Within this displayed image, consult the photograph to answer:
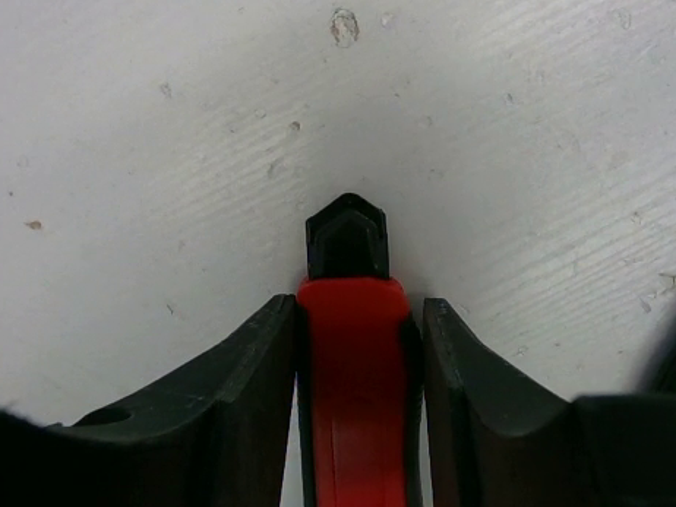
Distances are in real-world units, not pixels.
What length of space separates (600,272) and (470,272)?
3.2 centimetres

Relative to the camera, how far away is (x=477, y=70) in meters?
0.13

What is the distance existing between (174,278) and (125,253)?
1.4cm

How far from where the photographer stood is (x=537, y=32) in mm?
123

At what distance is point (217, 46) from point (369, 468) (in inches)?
4.19

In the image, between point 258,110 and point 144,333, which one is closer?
point 258,110

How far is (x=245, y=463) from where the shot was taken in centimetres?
9.3

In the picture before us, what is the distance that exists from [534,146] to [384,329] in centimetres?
5.5

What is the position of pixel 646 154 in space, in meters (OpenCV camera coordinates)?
(0.072, -0.023, 0.128)

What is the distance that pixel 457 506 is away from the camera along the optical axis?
0.08 meters

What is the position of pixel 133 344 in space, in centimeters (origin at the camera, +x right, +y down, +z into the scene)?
(-5.5, 2.4, 15.8)

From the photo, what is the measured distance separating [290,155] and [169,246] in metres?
0.04

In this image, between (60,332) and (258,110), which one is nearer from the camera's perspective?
(258,110)

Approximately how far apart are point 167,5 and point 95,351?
0.09 meters

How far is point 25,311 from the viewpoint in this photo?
6.28 inches

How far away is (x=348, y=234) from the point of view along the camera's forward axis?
13.3 cm

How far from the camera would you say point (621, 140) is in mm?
128

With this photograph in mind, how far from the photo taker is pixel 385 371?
0.443 feet

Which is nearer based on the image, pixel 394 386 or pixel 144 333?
pixel 394 386

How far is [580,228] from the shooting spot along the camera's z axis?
0.14 meters

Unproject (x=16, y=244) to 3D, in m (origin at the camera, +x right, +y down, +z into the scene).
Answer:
(-0.083, -0.002, 0.154)
